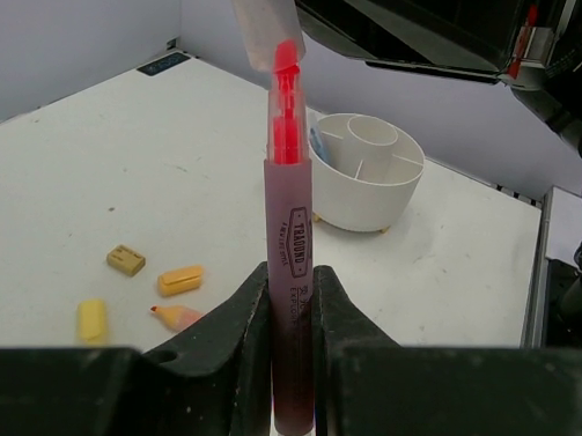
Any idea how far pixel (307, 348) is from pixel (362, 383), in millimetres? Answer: Somewhere around 84 millimetres.
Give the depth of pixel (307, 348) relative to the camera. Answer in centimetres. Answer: Estimated at 11.4 centimetres.
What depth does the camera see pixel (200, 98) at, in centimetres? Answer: Roughly 74.8 centimetres from the viewpoint.
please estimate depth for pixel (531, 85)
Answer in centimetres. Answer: It's 22.1 centimetres away.
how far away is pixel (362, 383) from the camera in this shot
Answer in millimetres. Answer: 33 millimetres or so.
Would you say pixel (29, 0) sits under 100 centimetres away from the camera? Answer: yes
